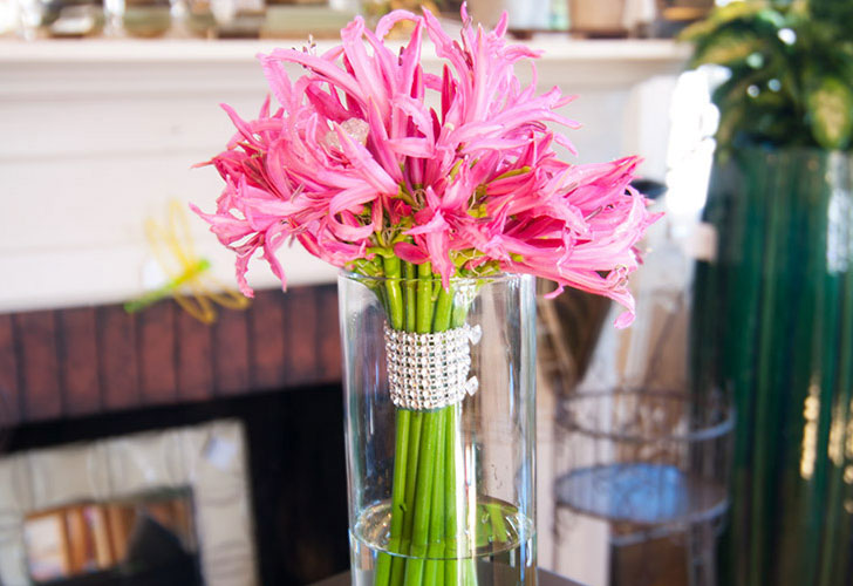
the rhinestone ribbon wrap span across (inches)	2.2
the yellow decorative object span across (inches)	4.7
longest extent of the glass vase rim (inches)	4.4
